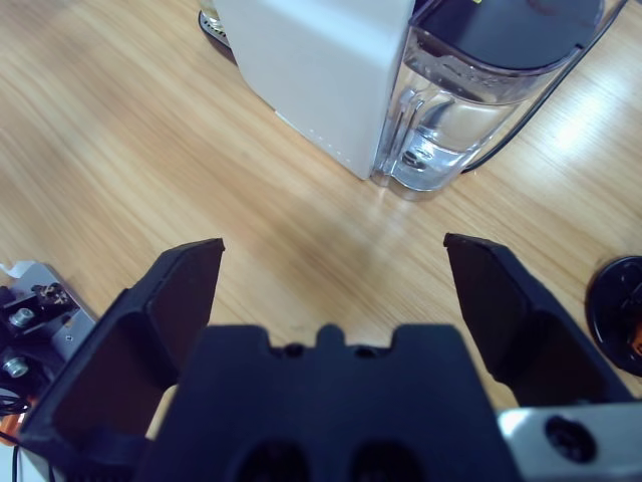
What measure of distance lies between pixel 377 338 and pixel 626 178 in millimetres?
302

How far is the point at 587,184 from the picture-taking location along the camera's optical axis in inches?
11.59

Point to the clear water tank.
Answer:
(472,111)

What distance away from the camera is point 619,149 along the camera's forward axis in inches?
11.83

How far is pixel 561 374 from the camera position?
69 millimetres

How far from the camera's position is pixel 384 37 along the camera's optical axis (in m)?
0.151

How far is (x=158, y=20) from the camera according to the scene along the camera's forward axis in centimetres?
35.5

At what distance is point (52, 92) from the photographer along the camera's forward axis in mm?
337

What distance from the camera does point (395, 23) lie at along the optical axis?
0.463ft

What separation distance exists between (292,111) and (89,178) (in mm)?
225

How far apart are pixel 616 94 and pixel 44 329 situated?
2.037 ft

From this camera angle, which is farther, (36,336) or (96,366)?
(36,336)

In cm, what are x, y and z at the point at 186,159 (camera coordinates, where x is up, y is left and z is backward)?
(10.1, 15.0, -31.3)

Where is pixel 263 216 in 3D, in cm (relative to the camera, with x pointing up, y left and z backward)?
(3.9, 6.6, -29.8)

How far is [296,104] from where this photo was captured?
272 millimetres

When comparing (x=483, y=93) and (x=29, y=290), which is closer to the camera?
(x=483, y=93)

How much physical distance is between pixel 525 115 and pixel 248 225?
307mm

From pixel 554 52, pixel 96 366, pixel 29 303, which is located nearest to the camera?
pixel 96 366
